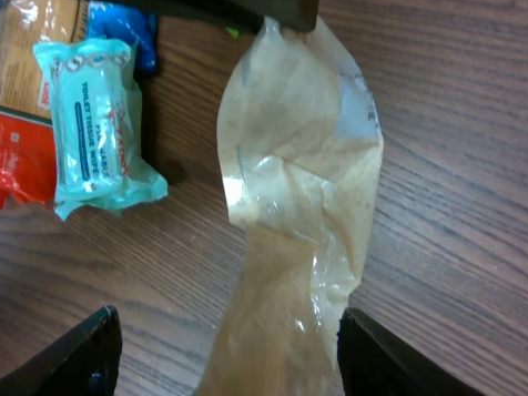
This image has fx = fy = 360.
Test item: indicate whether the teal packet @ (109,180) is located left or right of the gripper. Left.
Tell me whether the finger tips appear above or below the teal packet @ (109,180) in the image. Below.
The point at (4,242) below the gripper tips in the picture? No.
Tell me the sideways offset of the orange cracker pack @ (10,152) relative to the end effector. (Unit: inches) Left 5.7 in.
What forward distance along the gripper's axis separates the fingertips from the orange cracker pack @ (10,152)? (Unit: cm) 15.5 cm.
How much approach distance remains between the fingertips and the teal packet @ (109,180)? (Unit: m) 0.137 m.
